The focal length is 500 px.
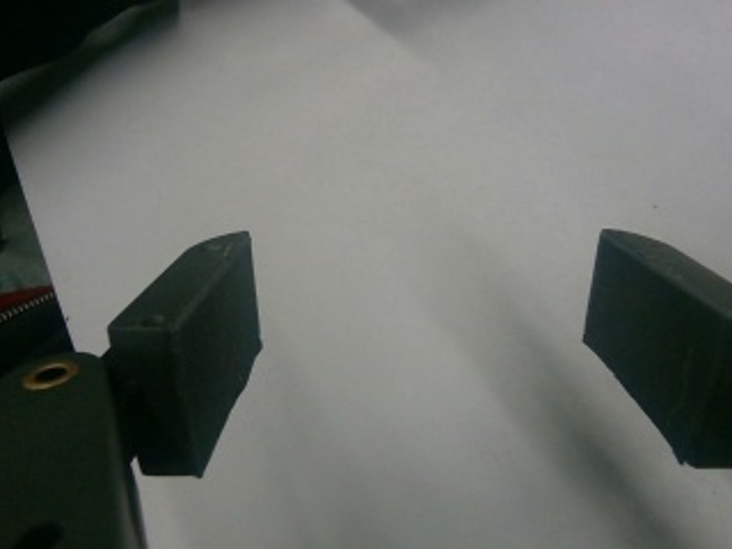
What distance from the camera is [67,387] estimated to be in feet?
0.22

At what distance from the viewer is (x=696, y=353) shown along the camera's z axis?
2.82 inches

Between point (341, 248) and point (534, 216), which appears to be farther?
point (341, 248)

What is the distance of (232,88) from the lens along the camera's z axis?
0.790 feet

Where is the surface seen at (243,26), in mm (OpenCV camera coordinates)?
(-63, -129, 260)

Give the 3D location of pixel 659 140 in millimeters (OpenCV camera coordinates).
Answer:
(93, -42, 153)

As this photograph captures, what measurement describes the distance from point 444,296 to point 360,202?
0.05 m

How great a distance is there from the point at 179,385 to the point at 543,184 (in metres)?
0.13

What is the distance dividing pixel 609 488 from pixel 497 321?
2.05 inches

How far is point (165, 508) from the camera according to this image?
0.16 meters

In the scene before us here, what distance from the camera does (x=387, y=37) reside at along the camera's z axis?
21.7cm

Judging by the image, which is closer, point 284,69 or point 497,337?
point 497,337

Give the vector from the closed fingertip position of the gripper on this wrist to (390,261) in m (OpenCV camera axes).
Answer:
(-0.006, -0.011, 0.057)

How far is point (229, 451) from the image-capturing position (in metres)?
0.16

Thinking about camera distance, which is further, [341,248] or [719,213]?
[341,248]

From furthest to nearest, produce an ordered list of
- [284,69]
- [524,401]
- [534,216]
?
[284,69] → [534,216] → [524,401]

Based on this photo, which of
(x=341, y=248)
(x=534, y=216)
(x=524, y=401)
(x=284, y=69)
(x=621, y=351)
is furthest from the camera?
(x=284, y=69)

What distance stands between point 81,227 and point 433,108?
6.68 inches

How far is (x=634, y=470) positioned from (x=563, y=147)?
101 millimetres

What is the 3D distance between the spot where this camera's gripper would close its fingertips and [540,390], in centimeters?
4.9

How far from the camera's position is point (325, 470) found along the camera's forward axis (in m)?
0.15

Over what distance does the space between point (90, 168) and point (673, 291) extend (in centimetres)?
26.3

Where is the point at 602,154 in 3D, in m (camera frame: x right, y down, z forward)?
(0.077, -0.039, 0.158)

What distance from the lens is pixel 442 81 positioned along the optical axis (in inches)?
7.70

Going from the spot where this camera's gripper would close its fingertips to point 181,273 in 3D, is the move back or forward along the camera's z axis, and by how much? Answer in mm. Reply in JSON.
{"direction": "back", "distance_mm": 24}

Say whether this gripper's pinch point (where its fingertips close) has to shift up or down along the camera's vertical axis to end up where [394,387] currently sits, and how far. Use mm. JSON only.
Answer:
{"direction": "down", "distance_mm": 28}

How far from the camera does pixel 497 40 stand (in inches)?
7.66
